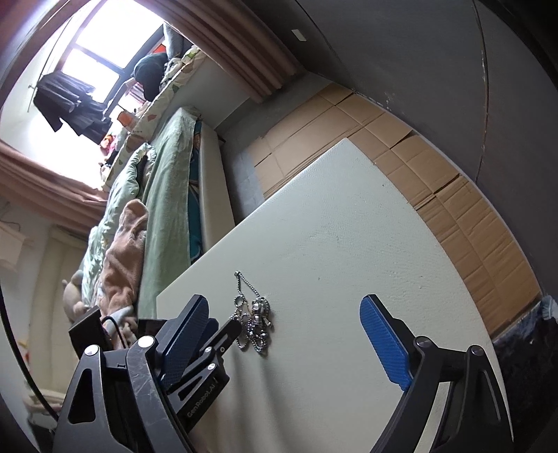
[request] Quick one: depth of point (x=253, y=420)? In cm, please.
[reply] Roughly 17.2 cm
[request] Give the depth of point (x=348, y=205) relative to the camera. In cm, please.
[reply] Roughly 19.6 cm
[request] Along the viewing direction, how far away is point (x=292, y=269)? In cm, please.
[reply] Roughly 21.2 cm
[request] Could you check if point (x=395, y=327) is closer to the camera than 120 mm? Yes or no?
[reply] Yes
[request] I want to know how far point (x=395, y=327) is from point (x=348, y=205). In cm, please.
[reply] Roughly 13.8 cm
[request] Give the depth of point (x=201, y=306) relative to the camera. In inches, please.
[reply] Roughly 3.8 in
